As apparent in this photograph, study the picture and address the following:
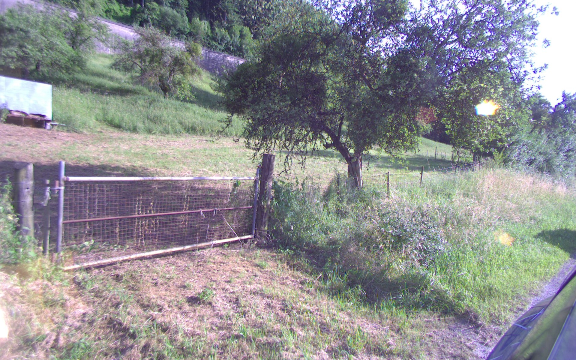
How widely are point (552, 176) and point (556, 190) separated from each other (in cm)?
613

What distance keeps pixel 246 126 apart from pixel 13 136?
13205mm

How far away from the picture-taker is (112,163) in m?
12.1

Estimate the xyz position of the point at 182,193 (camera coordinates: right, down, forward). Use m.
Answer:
(-3.12, 0.50, 9.13)

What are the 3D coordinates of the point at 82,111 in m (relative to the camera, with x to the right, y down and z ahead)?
(-14.98, -4.64, 22.14)

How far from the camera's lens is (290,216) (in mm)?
5917

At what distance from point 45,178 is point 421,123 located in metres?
11.8

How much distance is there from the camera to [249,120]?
893cm

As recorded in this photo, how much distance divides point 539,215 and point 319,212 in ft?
26.7

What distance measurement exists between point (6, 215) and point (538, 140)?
99.9 feet

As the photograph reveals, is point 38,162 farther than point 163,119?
No

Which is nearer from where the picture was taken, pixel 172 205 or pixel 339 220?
pixel 339 220

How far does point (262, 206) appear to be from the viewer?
5.72 meters

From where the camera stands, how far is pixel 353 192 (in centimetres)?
910

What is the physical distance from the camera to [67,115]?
743 inches

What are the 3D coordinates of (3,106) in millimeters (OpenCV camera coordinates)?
(-15248, -3628, 16155)

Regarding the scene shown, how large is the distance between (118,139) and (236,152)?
735cm

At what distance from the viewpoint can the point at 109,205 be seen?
718cm

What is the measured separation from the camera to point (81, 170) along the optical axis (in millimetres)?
10568

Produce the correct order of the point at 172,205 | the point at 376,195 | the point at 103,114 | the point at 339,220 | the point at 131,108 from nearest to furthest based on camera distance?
1. the point at 339,220
2. the point at 172,205
3. the point at 376,195
4. the point at 103,114
5. the point at 131,108

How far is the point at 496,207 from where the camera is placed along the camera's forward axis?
943 centimetres

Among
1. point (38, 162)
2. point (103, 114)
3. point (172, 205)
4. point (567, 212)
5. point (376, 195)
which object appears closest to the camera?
point (172, 205)

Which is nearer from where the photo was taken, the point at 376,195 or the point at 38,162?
the point at 376,195
